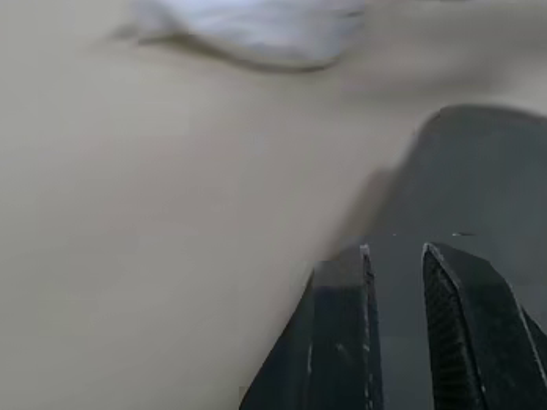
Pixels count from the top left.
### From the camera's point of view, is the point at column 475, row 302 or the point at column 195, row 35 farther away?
Looks like the point at column 195, row 35.

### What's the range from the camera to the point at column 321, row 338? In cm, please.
Estimated at 7.0 centimeters.

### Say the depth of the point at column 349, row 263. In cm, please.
The camera is 8.7 centimeters from the point at column 349, row 263.

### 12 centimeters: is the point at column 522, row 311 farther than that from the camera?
no

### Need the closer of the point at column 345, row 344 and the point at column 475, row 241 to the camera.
the point at column 345, row 344

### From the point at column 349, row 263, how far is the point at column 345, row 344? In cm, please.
About 2.0 centimeters apart.

